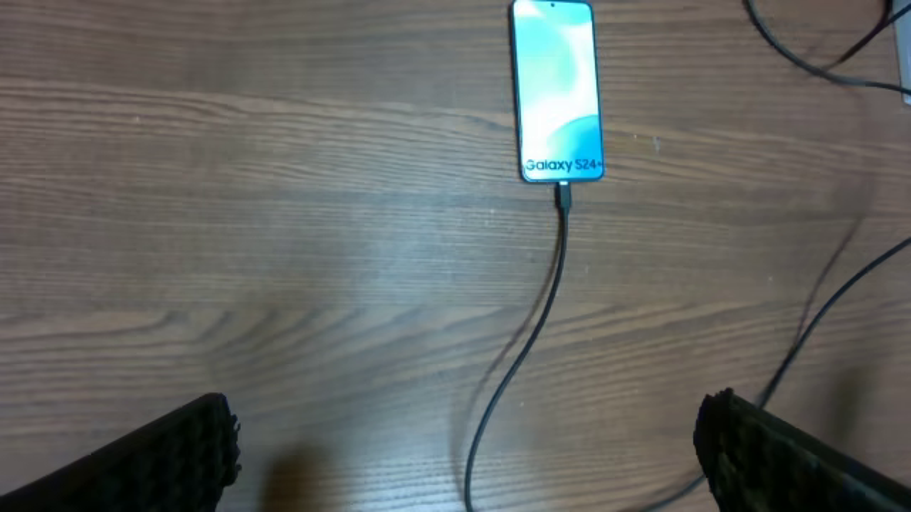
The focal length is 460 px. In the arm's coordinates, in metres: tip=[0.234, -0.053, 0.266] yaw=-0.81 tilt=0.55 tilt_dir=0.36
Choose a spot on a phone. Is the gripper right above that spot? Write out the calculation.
Phone: at (555, 61)
Spot straight below the gripper: (373, 313)
Offset right in the picture ≈ 0.148 m
Offset up in the picture ≈ 0.214 m
Picture right, in the arm's axes = (cos(yaw), sin(yaw)) = (cos(-0.81), sin(-0.81)) = (0.689, -0.724)
Picture up, in the arm's axes = (-sin(yaw), cos(yaw)) = (0.724, 0.689)
Move = offset right × picture right + offset up × picture up = 0.148 × (0.689, -0.724) + 0.214 × (0.724, 0.689) = (0.257, 0.040) m
Goal = tip + move = (0.234, -0.053) + (0.257, 0.040) = (0.491, -0.013) m
Length of the move = √(0.257² + 0.040²) = 0.260 m
Lined up (within 0.02 m)? 0.260 ≥ 0.02, so no
